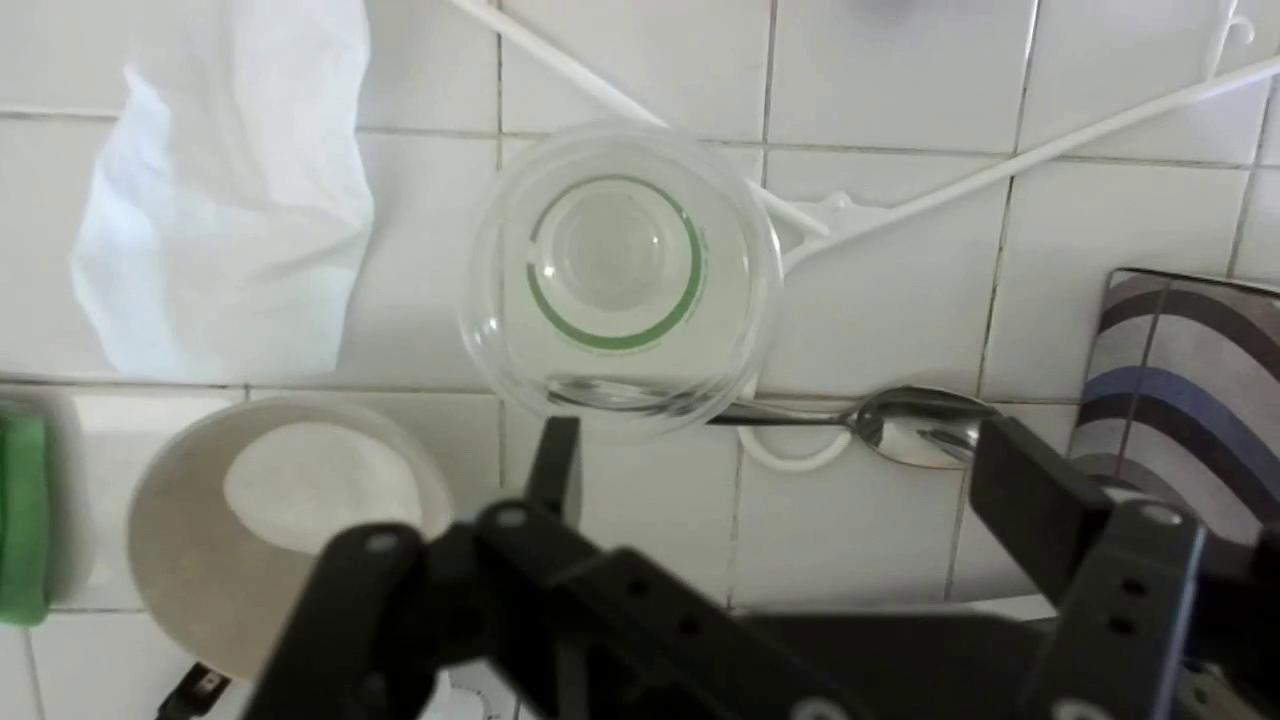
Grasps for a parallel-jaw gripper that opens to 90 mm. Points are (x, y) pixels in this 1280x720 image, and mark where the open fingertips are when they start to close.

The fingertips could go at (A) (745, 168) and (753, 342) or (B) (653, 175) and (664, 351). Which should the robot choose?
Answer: B

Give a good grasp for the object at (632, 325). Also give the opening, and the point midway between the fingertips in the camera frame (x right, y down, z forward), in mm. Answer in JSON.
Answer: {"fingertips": [[615, 368], [706, 189]], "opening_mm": 83, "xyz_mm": [7, -33, 305]}

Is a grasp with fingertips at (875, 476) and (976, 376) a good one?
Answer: Yes

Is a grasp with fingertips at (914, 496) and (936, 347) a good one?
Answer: Yes

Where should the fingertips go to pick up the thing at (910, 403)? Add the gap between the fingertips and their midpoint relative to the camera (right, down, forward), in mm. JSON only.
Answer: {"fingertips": [[892, 480], [917, 361]], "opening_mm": 59, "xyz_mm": [122, 28, 343]}

